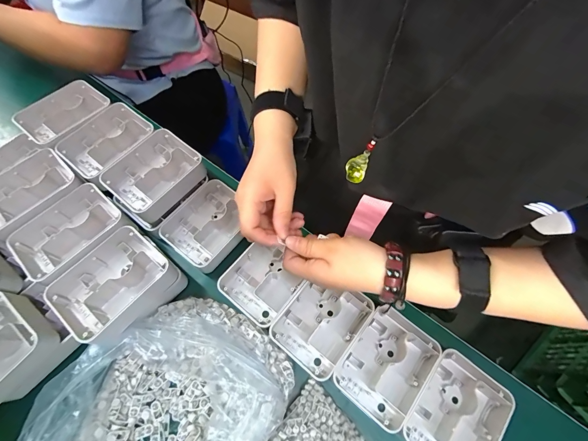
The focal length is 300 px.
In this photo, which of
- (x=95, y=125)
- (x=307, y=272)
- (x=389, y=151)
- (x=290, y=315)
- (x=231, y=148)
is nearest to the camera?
(x=389, y=151)

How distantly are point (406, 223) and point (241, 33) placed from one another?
1.20 m

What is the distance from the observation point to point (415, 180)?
235mm

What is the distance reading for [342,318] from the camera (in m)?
0.44

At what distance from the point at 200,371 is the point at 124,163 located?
12.53 inches

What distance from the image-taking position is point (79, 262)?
1.242 feet

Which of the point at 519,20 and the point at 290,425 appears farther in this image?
the point at 290,425

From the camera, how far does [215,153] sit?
3.088 ft

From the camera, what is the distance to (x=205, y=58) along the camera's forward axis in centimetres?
74.7

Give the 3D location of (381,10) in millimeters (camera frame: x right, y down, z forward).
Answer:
(51, -122, 173)

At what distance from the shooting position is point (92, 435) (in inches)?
13.66

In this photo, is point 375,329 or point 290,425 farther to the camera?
point 375,329

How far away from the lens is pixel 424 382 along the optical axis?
1.224 ft

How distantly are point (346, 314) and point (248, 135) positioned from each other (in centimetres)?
76.9

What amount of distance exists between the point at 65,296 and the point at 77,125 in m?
0.26

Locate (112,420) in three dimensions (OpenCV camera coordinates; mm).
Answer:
(-219, 241, 358)

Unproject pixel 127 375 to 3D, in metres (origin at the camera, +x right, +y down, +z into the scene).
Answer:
(-0.213, 0.198, 0.380)

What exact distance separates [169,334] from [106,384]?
10.1 cm

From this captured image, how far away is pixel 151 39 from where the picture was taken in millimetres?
629

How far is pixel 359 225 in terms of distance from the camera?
35.9cm

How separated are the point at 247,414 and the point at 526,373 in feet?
2.36

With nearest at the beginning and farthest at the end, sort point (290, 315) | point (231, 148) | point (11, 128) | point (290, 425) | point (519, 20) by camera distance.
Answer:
point (519, 20) < point (290, 425) < point (290, 315) < point (11, 128) < point (231, 148)

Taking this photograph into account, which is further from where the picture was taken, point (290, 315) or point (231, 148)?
point (231, 148)
